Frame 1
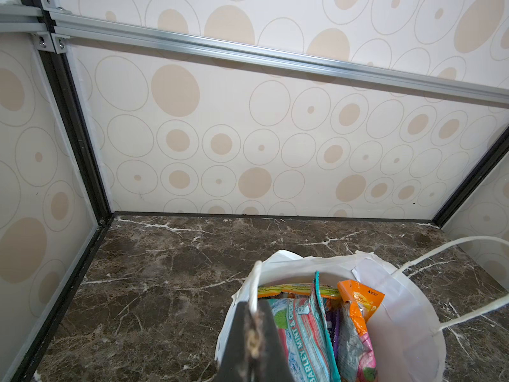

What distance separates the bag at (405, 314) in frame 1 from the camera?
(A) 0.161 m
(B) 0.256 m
B
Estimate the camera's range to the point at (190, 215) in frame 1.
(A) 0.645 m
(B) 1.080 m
A
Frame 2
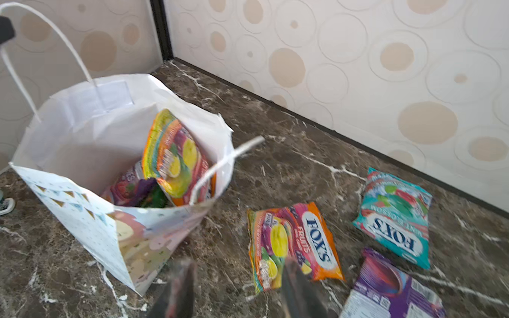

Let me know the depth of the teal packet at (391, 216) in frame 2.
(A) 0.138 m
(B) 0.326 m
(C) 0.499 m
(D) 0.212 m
C
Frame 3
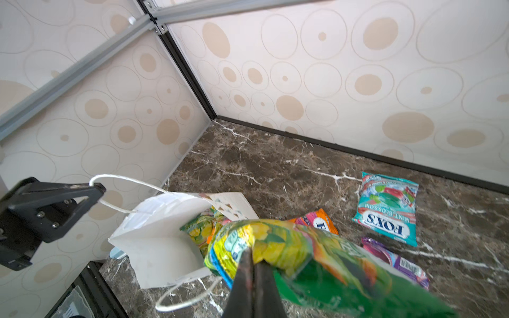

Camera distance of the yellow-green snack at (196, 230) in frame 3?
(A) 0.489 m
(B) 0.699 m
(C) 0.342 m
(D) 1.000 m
A
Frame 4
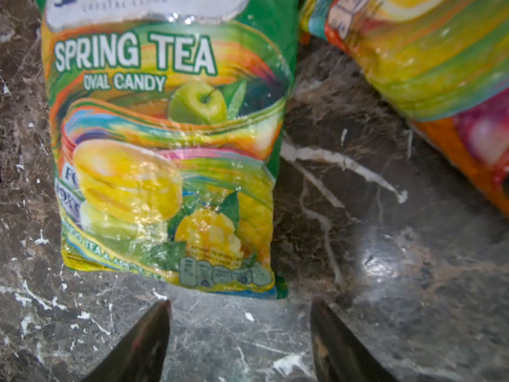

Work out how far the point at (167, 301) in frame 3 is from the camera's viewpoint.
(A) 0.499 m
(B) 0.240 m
A
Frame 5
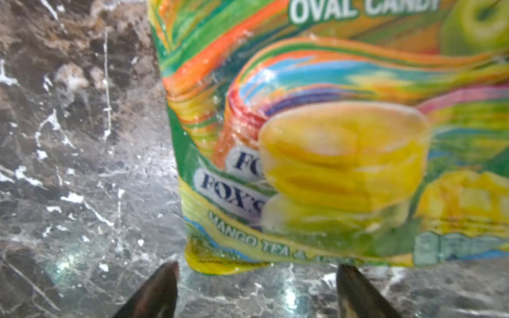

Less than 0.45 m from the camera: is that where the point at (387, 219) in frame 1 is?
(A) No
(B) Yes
A
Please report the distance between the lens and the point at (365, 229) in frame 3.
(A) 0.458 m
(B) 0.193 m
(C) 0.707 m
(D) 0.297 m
A
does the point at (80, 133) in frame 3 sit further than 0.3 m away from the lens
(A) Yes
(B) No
A
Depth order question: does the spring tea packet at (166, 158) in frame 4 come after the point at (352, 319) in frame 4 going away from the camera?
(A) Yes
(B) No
B
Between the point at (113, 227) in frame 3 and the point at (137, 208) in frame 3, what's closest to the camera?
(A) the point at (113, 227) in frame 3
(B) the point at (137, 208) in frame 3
B
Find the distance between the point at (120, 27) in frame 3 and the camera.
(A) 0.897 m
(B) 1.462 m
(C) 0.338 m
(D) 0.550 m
D
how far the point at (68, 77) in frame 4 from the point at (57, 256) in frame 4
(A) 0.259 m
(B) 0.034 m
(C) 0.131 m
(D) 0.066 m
C
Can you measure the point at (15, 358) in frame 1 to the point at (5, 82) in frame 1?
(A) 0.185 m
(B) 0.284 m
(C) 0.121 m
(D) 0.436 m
D
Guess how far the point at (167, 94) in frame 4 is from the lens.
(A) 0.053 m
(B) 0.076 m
B
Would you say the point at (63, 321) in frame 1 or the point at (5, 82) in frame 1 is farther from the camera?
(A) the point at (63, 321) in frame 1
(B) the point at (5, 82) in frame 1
A
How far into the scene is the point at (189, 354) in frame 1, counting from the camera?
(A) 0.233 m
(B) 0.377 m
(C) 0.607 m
B
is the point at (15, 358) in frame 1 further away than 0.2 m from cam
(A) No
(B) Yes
B
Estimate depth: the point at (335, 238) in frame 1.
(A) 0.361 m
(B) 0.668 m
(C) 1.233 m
B
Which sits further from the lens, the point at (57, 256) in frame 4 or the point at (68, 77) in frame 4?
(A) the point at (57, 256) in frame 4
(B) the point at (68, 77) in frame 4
A
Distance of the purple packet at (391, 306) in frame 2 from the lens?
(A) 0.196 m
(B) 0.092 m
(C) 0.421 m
C
